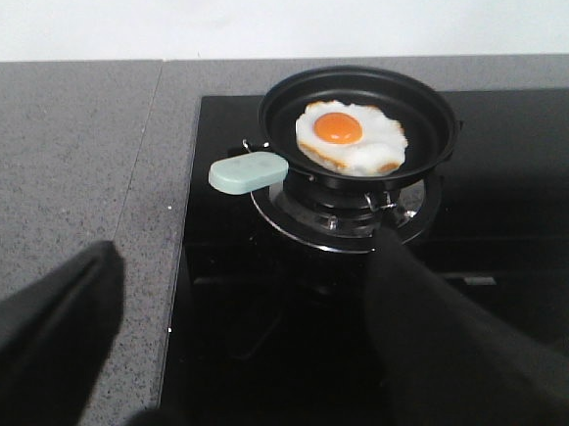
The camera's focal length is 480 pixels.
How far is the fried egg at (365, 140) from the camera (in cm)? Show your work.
True span ≈ 9.1 cm
Endpoints: (295, 132), (406, 146)
Span in the image = sqrt((406 - 295)^2 + (146 - 132)^2) = 112 px
Depth = focal length * true span / span in the image = 480 * 9.1 / 112 = 39.0 cm
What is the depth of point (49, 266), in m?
0.394
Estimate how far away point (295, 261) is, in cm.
39.1
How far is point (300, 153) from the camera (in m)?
0.397
